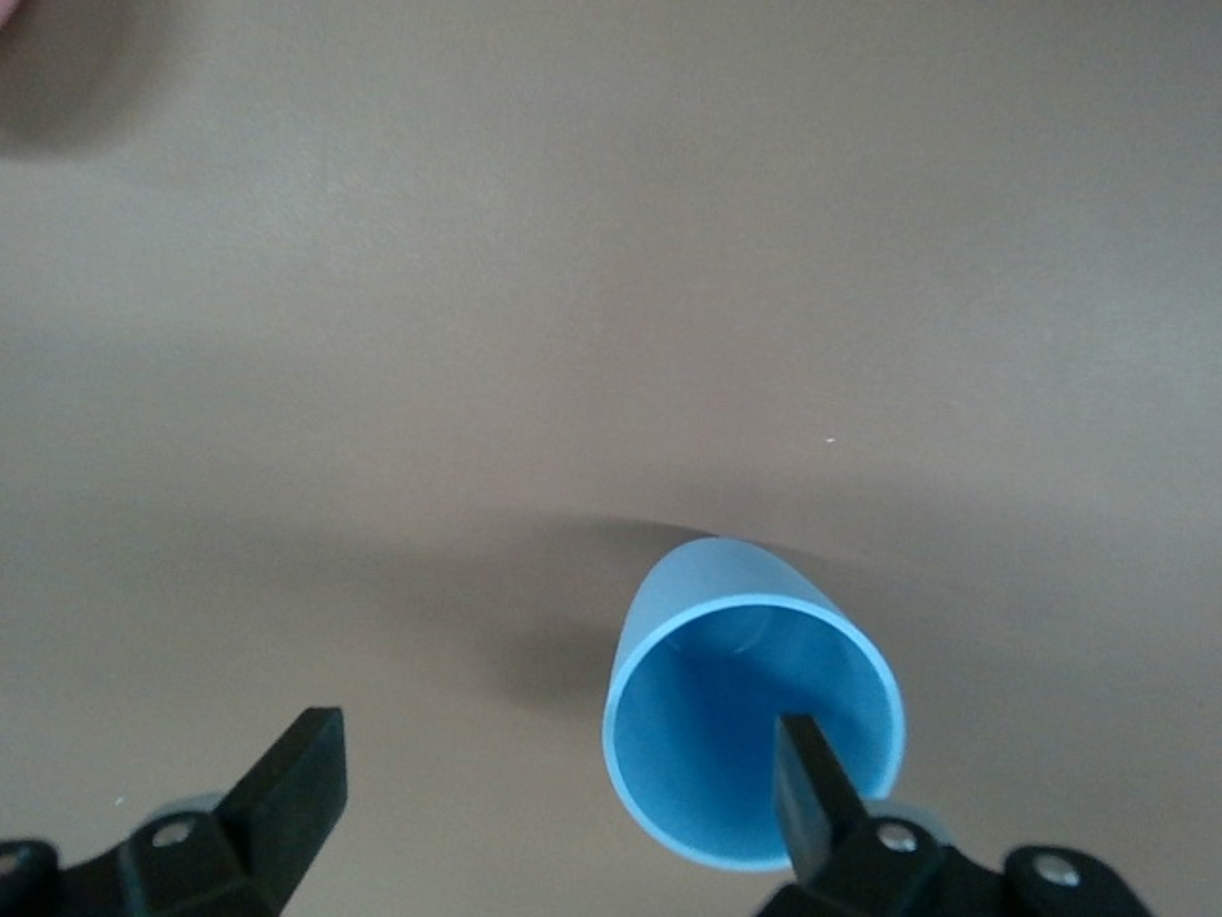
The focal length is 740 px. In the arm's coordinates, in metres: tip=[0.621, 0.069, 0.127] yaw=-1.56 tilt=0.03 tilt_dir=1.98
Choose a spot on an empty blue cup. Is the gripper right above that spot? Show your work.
Empty blue cup: at (753, 700)
Where the gripper would land: (594, 570)
Gap right in the image ≈ 0.059 m
Gap up in the image ≈ -0.044 m
Image right, in the arm's axes = (cos(yaw), sin(yaw)) = (cos(-1.56), sin(-1.56)) = (0.011, -1.000)
Image up, in the arm's axes = (-sin(yaw), cos(yaw)) = (1.000, 0.011)
Move = gap right × image right + gap up × image up = 0.059 × (0.011, -1.000) + (-0.044) × (1.000, 0.011) = (-0.043, -0.059) m
Target = tip + move = (0.621, 0.069) + (-0.043, -0.059) = (0.578, 0.010) m
Length of the move = √((-0.043)² + (-0.059)²) = 0.073 m
Lined up (within 0.02 m)? 0.073 ≥ 0.02, so no
